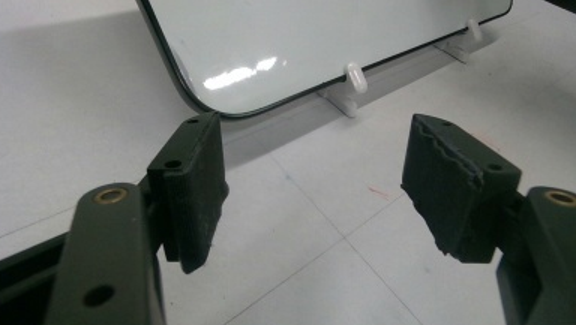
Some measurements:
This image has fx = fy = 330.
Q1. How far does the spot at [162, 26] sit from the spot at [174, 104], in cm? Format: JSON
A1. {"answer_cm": 6.9}

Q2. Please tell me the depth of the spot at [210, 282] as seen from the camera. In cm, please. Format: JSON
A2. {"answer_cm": 15.3}

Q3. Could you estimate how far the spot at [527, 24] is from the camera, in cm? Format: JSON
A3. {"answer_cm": 42.9}

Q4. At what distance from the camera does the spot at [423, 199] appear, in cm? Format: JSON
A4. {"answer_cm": 10.2}

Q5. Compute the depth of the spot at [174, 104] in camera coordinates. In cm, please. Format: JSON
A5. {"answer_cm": 22.7}

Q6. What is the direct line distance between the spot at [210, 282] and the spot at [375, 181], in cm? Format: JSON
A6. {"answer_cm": 11.8}

